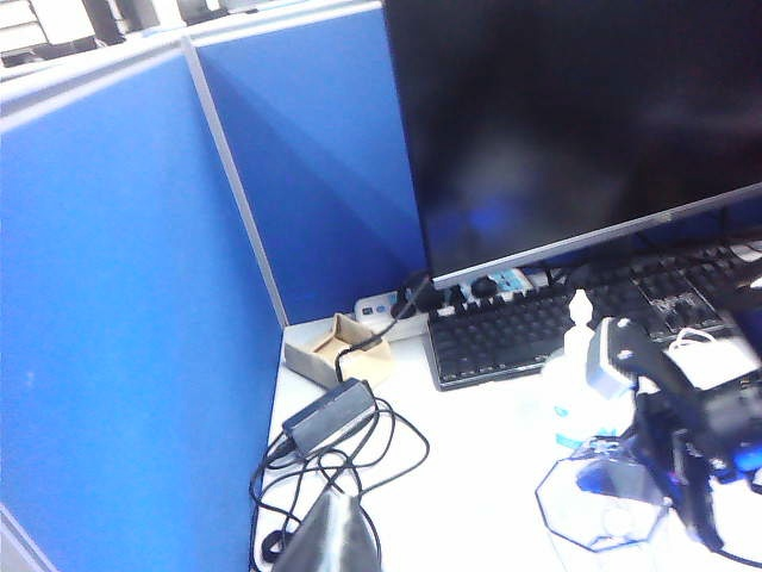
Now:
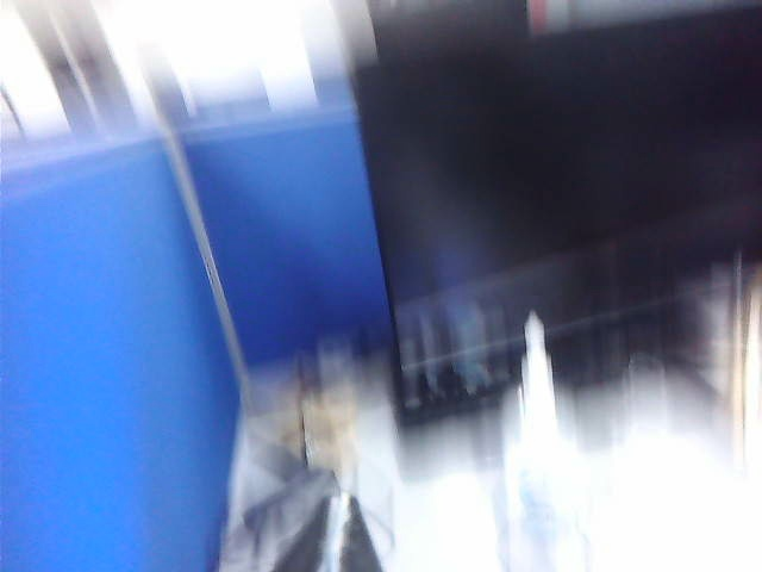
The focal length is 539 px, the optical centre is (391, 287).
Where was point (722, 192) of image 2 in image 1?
out of view
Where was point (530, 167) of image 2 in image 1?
[578, 59]
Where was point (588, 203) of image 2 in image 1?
[644, 98]
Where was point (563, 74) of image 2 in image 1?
out of view
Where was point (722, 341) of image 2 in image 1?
out of view
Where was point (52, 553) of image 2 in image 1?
[84, 496]
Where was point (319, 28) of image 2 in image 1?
out of view
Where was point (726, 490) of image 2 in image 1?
out of view
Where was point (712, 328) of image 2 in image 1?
out of view
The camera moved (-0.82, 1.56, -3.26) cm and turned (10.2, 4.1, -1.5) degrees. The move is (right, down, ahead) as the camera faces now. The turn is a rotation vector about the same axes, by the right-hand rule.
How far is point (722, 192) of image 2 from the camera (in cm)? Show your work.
In image 1: out of view, so can't triangulate
Depth ≈ 76.4 cm
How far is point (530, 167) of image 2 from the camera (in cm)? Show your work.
In image 1: (578, 59)
Lens distortion: small
Without the rotation = (578, 59) rotated by (-10.2, -4.1, 1.5) degrees = (531, 173)
Parallax in y = 173 − 167 = 6 px, too small to triangulate
Depth ≈ 66.3 cm
